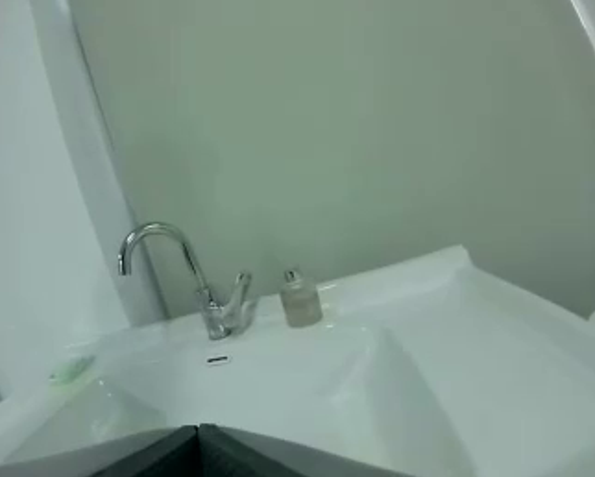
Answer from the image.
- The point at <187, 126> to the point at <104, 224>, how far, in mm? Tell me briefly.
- Around 342mm.
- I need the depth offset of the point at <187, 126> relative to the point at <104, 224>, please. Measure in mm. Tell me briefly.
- by 93mm
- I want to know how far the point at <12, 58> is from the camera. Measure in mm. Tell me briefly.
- About 502mm.
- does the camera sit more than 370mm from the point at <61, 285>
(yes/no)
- yes
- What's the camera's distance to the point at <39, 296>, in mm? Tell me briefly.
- It's roughly 574mm from the lens.
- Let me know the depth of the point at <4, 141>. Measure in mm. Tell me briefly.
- Estimated at 525mm.
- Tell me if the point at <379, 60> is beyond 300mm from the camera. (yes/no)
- yes
